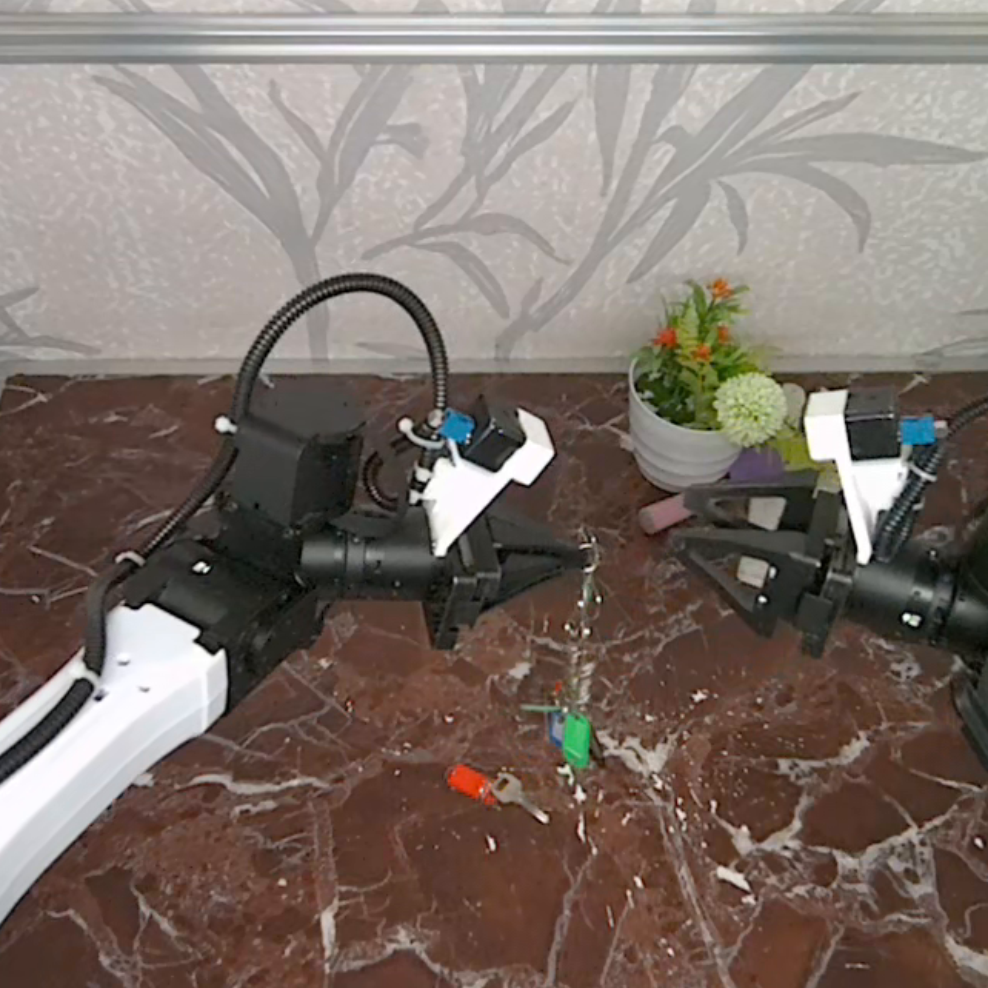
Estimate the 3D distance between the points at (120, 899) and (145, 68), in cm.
70.4
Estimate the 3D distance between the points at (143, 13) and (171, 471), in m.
0.44
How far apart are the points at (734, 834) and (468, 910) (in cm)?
22.2
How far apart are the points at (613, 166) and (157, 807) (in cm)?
71.6
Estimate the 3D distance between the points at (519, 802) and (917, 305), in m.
0.71
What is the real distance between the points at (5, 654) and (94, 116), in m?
0.50
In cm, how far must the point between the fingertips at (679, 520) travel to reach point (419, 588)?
16.2
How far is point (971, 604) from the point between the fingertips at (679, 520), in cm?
16.6
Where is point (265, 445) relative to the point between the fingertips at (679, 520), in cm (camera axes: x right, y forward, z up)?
-23.3, -9.7, 4.4
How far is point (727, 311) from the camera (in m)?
1.03
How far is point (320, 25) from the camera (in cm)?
97.8
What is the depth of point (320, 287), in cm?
58.4
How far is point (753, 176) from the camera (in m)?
1.11
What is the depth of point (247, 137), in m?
1.07
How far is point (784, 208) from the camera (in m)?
1.14
